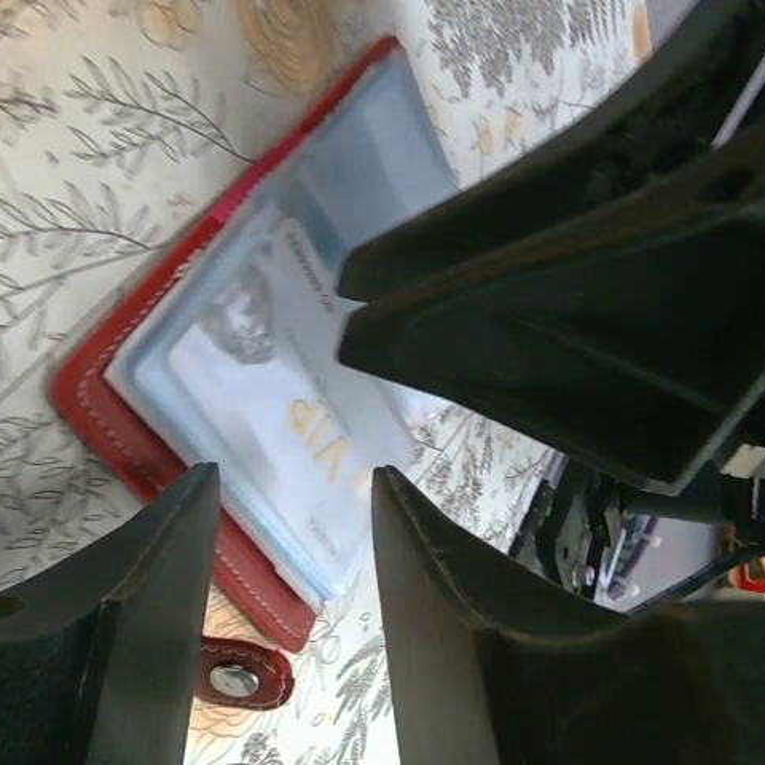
**Current distance from fingertips to the red folding card holder at pixel x=136, y=453? Measure in millimeters.**
35 millimetres

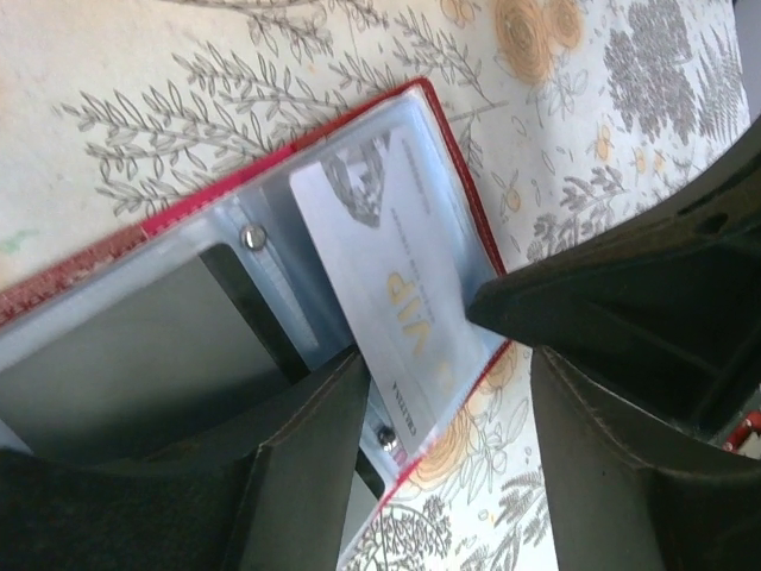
**Current distance from fingertips to the red cover at pixel x=61, y=276? Measure in millimeters.**
94 millimetres

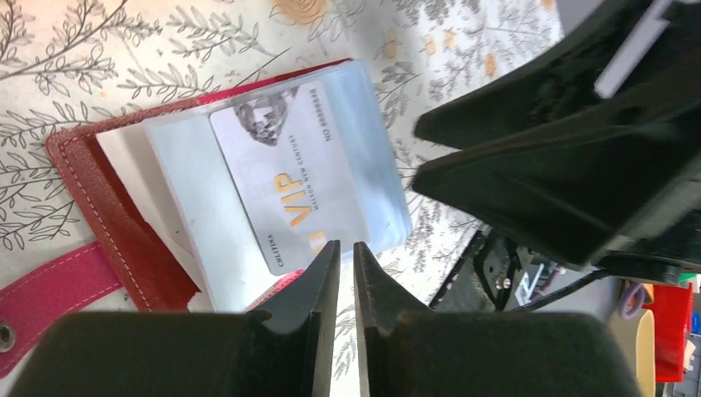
**Current distance from fingertips to the short red strap at pixel x=76, y=279? Measure in millimeters.**
104 millimetres

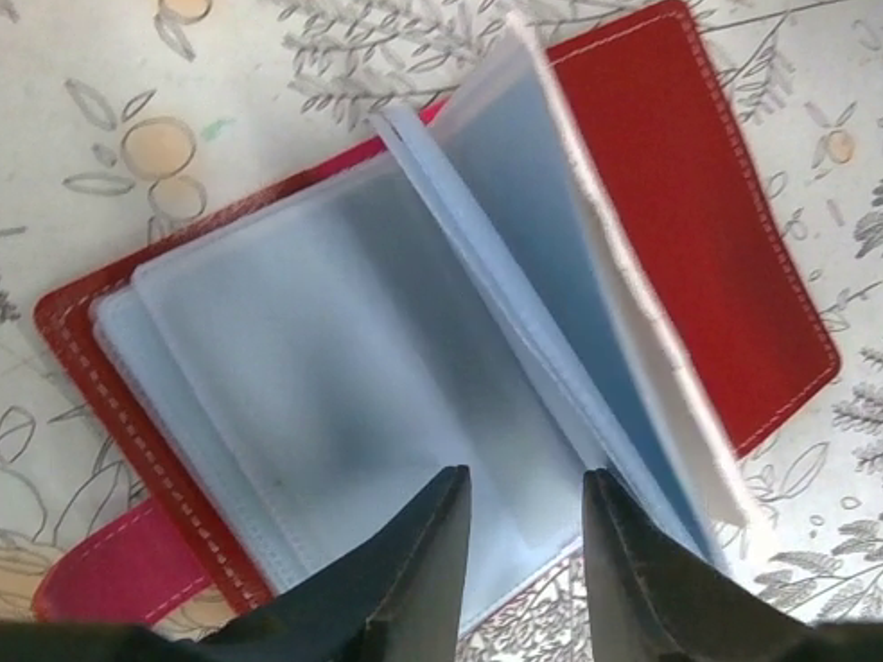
**Current distance from fingertips to the red cover at pixel x=648, y=101? Measure in millimeters.**
102 millimetres

